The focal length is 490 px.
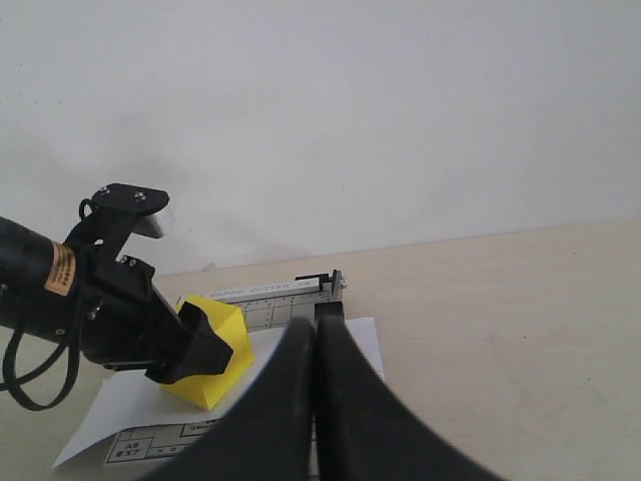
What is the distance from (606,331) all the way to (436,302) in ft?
0.54

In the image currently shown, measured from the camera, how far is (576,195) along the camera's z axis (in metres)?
0.65

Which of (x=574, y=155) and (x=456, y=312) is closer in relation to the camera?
(x=456, y=312)

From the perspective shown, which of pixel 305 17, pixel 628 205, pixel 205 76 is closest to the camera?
pixel 305 17

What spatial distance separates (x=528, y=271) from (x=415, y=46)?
29.5cm

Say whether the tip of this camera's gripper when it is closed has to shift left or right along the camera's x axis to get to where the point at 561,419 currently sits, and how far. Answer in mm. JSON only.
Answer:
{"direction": "right", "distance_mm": 193}

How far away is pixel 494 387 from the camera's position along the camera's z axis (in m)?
0.43

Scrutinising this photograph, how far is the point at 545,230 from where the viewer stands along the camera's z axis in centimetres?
66.7

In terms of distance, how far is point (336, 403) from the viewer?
0.264ft

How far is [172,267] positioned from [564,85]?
1.875 feet

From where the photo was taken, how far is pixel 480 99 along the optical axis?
60.4cm

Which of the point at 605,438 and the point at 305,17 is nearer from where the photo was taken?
the point at 605,438

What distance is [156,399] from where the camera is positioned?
436 mm

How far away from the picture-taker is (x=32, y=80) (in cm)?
62.7

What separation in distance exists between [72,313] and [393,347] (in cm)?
31.2

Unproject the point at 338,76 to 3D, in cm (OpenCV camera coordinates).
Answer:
(2.7, -16.5, 60.0)

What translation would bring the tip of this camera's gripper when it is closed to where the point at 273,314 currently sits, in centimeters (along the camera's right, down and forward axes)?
(-4.4, 7.3, 40.4)

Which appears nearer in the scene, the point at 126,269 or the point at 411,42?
the point at 126,269

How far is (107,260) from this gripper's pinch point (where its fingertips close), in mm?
245

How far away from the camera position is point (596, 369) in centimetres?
43.4

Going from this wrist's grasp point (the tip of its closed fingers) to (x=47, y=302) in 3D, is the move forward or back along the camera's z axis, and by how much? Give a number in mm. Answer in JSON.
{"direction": "forward", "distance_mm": 171}

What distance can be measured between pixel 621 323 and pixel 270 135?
1.430 feet

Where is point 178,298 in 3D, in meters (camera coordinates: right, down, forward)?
(-0.185, 0.115, 0.671)

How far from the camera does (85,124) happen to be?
2.123 ft

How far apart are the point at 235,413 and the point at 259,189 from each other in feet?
1.98

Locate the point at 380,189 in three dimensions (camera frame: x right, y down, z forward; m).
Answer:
(0.086, -0.031, 0.662)

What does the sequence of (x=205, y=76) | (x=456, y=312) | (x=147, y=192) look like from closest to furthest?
(x=147, y=192)
(x=456, y=312)
(x=205, y=76)
